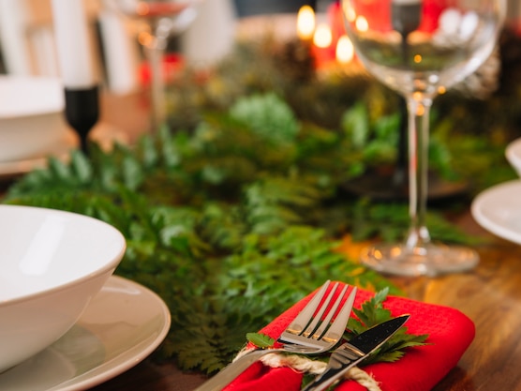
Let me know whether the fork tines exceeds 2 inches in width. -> No
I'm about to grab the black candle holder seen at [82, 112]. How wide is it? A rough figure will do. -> Approximately 1 inch
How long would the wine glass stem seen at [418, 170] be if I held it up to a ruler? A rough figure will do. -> Approximately 4 inches
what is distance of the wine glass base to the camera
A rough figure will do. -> Approximately 30 inches
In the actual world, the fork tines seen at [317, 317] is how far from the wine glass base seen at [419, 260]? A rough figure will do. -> Approximately 7 inches
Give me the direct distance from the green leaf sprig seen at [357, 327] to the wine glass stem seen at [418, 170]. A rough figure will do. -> Approximately 8 inches
